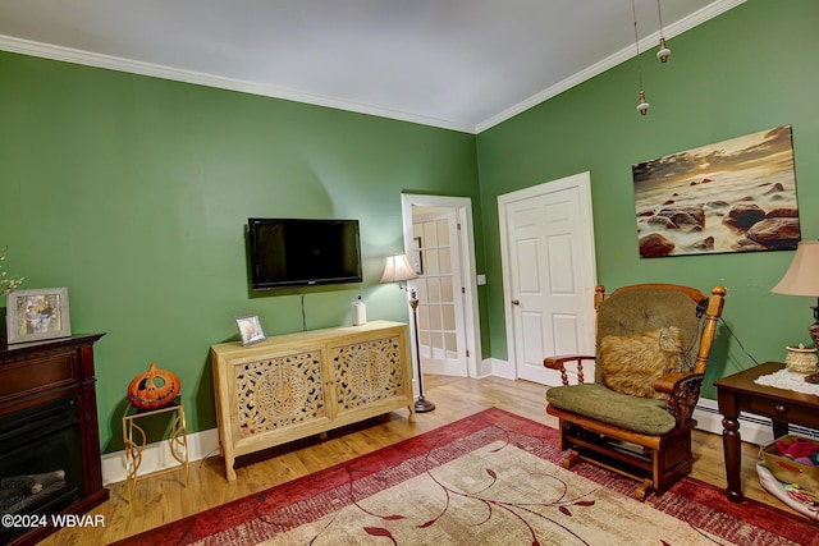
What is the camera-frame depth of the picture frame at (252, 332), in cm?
285.2
